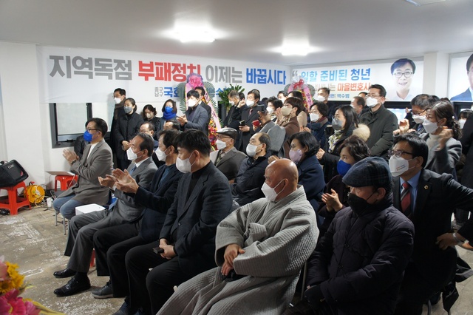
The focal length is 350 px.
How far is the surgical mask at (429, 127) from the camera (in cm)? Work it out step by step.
Edges: (422, 123), (437, 128)
Actual size ≈ 11.7 cm
Size in the image = √((437 - 422)² + (128 - 123)²) = 16 px
Depth = focal length × actual size / size in the image = 350 × 11.7 / 16 = 255.9 cm
